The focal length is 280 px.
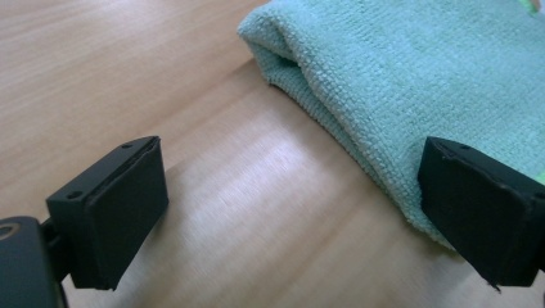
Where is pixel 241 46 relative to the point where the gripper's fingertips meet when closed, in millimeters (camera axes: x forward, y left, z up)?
(18, 25, 52)

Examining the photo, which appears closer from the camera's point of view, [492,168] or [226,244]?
[492,168]

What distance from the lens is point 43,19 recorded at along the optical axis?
0.428 ft

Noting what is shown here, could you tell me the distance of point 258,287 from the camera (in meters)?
0.088

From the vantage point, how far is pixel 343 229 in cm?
9.7

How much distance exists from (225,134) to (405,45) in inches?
2.93

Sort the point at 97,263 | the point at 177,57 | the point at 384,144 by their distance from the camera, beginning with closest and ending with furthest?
1. the point at 97,263
2. the point at 384,144
3. the point at 177,57

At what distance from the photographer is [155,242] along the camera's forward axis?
0.092 m

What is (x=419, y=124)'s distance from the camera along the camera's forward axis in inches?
3.61

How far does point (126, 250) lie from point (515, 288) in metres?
0.116

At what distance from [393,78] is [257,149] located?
5.4 cm

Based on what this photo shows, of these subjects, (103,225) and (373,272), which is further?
(373,272)

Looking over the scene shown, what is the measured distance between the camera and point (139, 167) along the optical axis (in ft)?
0.243

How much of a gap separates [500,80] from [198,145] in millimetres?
117

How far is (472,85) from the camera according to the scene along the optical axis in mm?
100

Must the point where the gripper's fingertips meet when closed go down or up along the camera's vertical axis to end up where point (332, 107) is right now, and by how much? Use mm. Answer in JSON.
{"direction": "up", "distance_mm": 18}

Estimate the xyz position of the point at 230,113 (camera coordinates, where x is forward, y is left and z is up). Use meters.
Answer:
(0.114, 0.017, 0.017)

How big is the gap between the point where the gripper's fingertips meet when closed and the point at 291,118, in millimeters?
17

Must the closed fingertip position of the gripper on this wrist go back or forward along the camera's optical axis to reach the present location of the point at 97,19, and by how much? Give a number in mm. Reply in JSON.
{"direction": "forward", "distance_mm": 21}

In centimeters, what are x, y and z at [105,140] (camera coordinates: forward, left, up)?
(10.6, 6.4, 0.5)

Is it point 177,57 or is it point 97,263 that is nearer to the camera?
point 97,263

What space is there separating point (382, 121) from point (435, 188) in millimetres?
26

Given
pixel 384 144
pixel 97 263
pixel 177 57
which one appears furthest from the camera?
pixel 177 57

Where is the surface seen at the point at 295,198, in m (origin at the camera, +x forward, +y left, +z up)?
(0.101, -0.008, -0.016)

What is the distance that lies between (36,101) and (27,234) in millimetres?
82

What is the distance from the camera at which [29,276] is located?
0.047 metres

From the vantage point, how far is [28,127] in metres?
0.107
